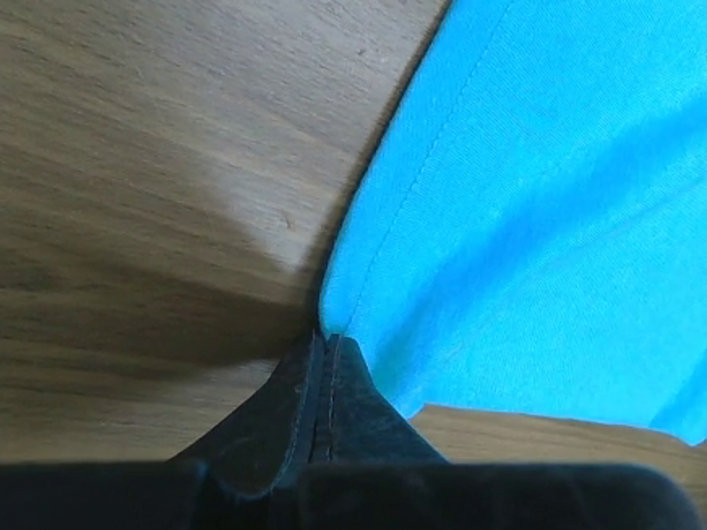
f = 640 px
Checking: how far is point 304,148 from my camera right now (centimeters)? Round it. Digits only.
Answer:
13
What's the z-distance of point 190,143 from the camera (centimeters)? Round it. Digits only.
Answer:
12
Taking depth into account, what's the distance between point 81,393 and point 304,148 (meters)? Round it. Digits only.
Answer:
0.07
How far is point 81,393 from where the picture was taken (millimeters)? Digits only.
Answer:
130
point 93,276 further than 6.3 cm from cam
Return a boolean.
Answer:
true
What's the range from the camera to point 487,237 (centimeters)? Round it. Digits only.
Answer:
16
